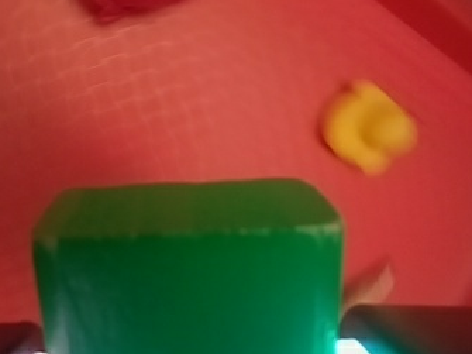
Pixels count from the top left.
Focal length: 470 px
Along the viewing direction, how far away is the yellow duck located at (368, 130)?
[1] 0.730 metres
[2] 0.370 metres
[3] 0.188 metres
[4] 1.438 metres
3
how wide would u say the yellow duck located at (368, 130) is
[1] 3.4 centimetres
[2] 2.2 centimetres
1
